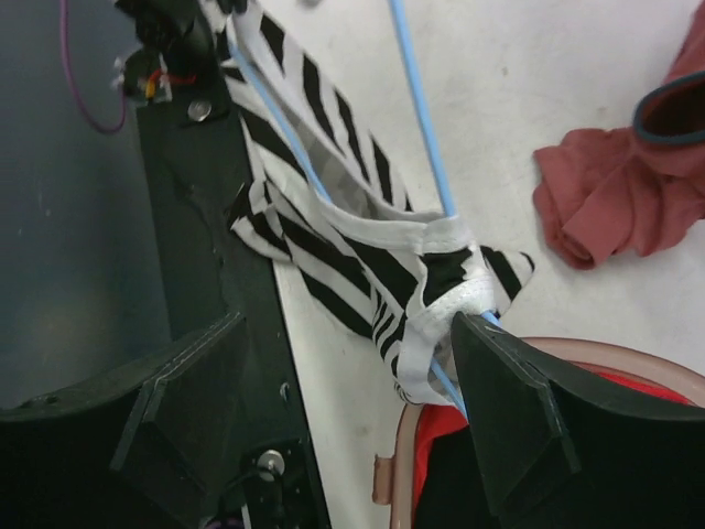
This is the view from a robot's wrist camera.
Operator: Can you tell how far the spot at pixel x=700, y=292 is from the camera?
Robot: About 0.475 m
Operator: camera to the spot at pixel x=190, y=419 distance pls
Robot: About 0.099 m
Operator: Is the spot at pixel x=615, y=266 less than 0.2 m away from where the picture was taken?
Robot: No
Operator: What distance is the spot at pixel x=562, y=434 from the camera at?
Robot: About 0.074 m
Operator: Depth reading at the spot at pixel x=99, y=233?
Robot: About 0.542 m
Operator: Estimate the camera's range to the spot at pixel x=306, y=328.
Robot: About 0.498 m
